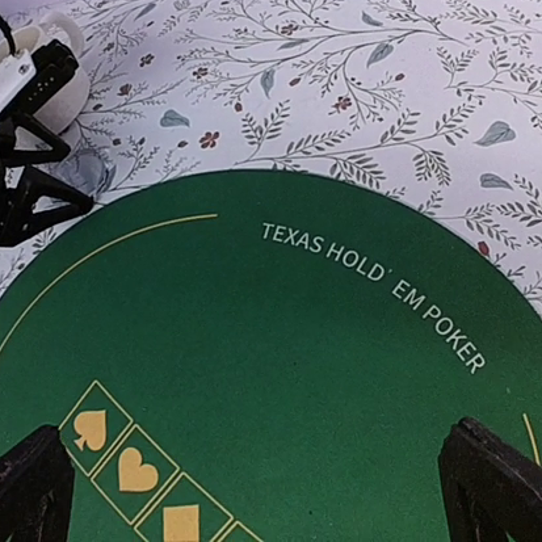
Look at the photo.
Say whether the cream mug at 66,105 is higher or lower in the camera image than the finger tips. higher
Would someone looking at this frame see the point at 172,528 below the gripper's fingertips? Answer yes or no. yes
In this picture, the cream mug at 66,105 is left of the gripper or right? left
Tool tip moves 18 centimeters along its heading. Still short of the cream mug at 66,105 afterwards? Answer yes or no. yes
